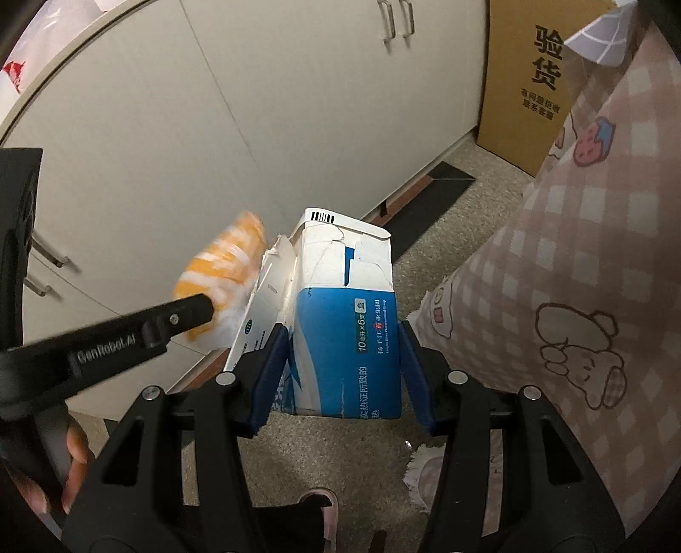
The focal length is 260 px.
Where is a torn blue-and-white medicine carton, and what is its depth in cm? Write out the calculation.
Position in the image: (324, 281)
Opposite edges: (247, 306), (396, 318)
Span in pixels = sqrt((396 - 247)^2 + (318 - 306)^2) = 149 px
Physical span: about 7.0 cm
Distance from the camera = focal length * physical span / span in pixels = 260 * 7.0 / 149 = 12.2 cm
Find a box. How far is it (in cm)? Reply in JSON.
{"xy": [528, 100], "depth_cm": 60.6}
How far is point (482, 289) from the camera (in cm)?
14.9
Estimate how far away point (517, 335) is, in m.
0.12
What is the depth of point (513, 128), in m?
0.74
